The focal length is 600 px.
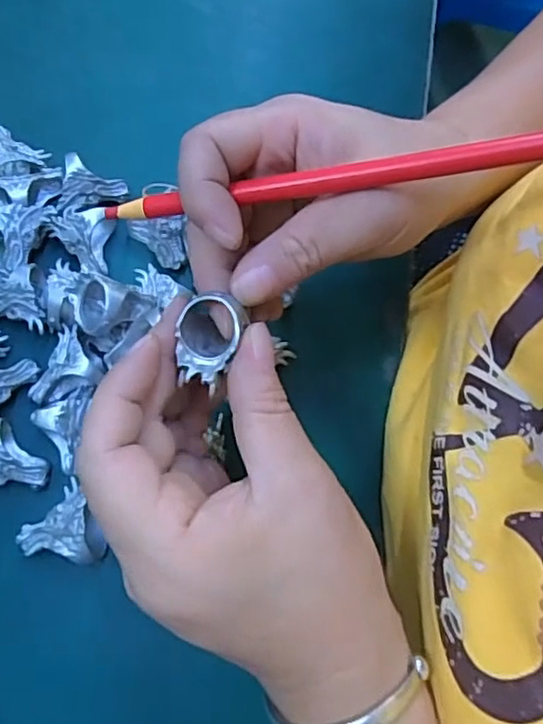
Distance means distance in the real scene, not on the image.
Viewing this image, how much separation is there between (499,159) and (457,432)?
9.4 cm

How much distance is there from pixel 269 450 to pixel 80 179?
184 mm

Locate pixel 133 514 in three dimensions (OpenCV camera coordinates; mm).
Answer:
(-40, 40, 176)

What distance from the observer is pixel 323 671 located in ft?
0.61

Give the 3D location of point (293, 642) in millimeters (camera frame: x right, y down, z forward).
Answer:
(4, 73, 183)

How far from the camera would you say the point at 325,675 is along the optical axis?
0.19 metres

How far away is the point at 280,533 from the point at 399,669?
0.05 metres

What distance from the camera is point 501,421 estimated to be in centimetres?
21.5

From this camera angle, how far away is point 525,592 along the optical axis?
0.19 m

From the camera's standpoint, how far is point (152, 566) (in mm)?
174

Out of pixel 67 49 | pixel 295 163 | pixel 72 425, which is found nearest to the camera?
pixel 295 163

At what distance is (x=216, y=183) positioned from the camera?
197 mm

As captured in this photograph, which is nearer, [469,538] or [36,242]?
[469,538]

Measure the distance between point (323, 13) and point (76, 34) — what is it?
162 millimetres

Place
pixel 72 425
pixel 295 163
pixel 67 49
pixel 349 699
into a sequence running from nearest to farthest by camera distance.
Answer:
pixel 349 699 → pixel 295 163 → pixel 72 425 → pixel 67 49

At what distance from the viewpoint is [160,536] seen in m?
0.17

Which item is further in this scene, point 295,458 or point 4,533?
point 4,533

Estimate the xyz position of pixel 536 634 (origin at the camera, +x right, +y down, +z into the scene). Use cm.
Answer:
(6.5, 6.5, 17.9)

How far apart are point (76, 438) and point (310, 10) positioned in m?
0.30

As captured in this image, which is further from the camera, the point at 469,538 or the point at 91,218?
the point at 91,218

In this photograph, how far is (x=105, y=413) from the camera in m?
0.18

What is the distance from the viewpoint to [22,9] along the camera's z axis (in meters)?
0.34

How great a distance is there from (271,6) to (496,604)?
1.139 ft
